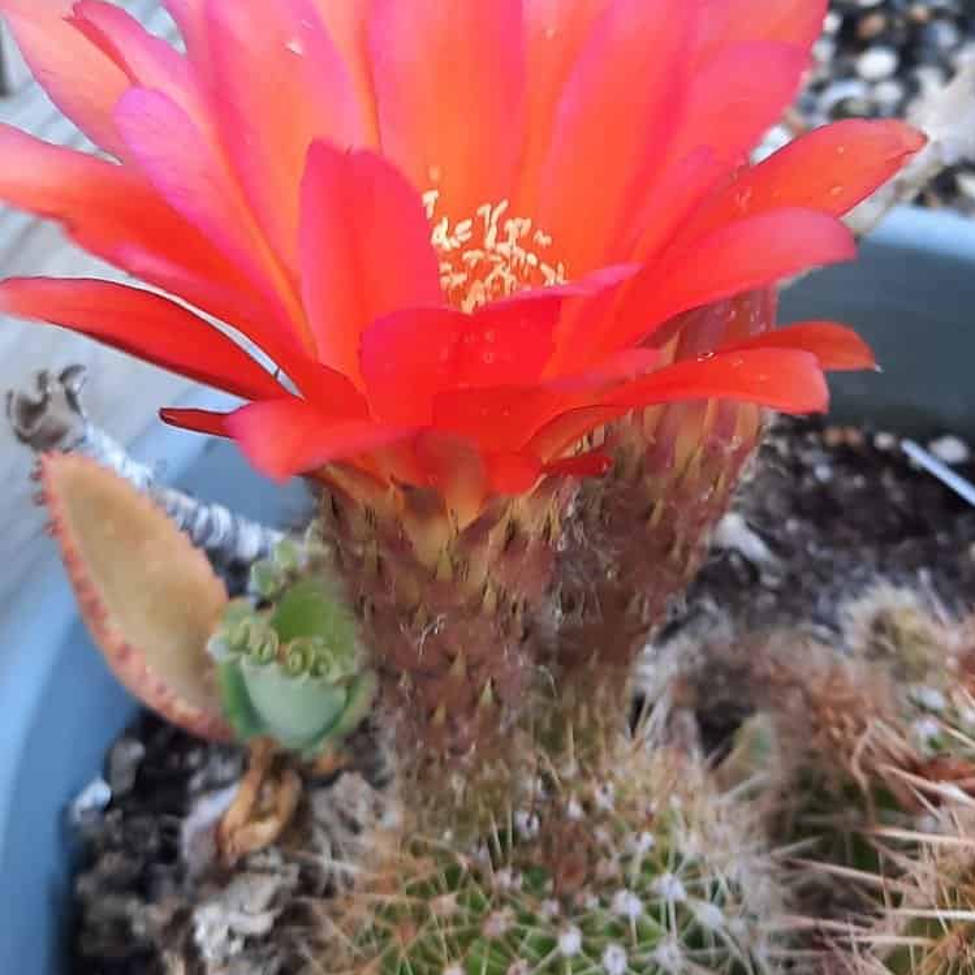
Q: the small green succulent located at 292,655, width
I need it in centimeters. No need to be exact. Just the number.
A: 2
Q: How long is the succulent leaf located at 139,589 from one end to the other? I need it in centimeters. No need to be exact. Just the number.
A: 5
Q: Could a parallel gripper set to 1 cm close around the succulent leaf located at 139,589? True or false?
A: false
